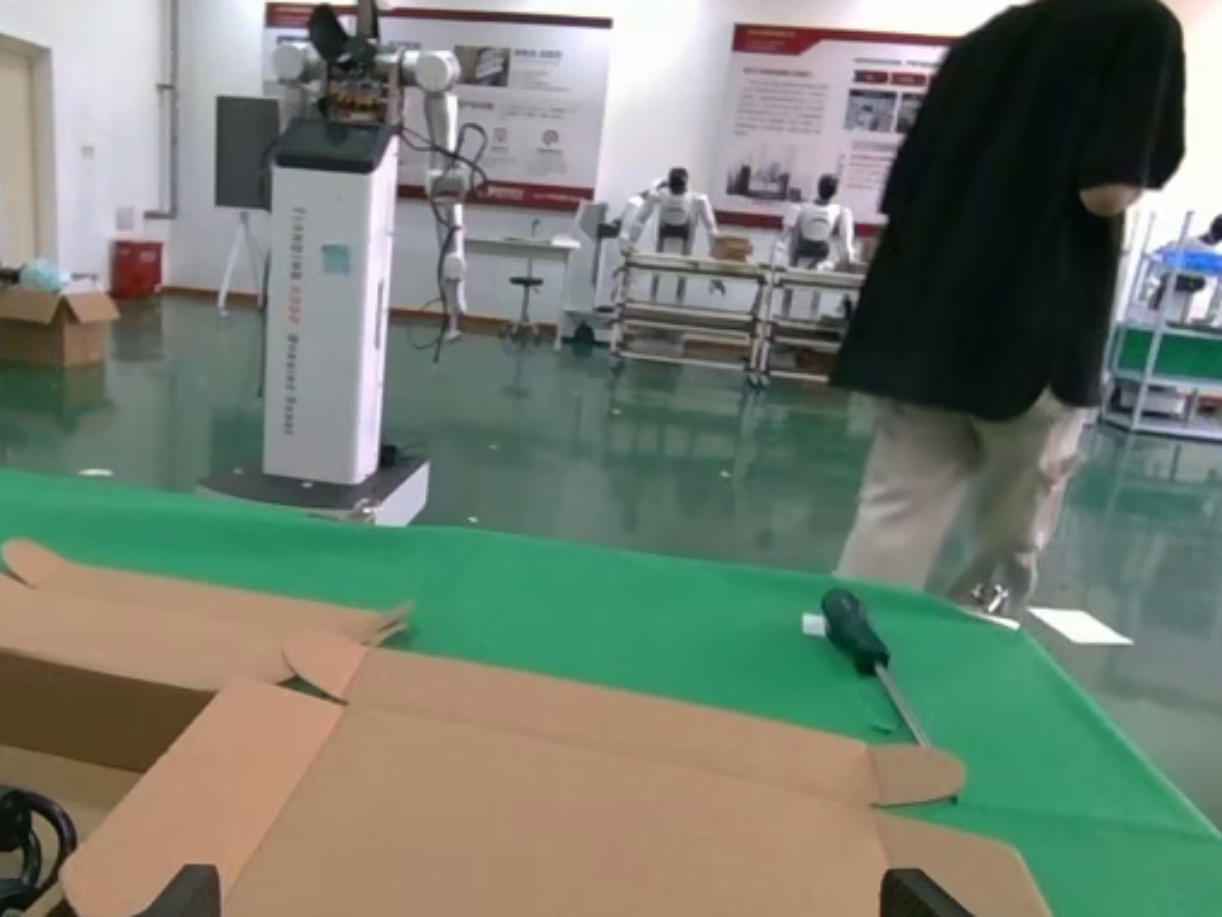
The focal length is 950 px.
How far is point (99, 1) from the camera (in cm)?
629.0
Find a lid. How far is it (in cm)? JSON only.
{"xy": [595, 855], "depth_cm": 38.5}
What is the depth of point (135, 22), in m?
6.574
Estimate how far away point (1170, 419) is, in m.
5.391
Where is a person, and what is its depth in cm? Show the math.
Pixel: (1004, 277)
Edge pixels: (881, 200), (1115, 281)
Size in pixels = sqrt((1115 - 881)^2 + (281 - 200)^2) = 248 px
Physical size ≈ 39.3 cm
Depth = focal length * physical size / size in pixels = 950 * 39.3 / 248 = 150.5 cm
